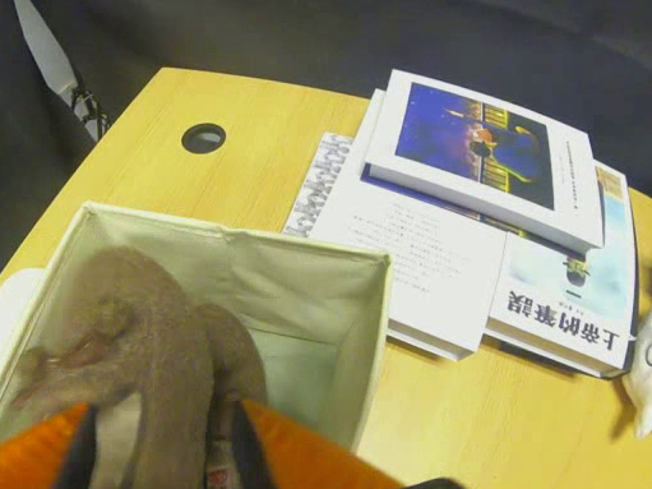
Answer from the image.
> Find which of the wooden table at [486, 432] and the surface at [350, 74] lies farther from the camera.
The surface at [350, 74].
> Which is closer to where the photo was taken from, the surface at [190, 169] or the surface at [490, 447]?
The surface at [490, 447].
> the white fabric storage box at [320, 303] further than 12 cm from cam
Yes.
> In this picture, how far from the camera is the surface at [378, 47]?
53.7 cm.
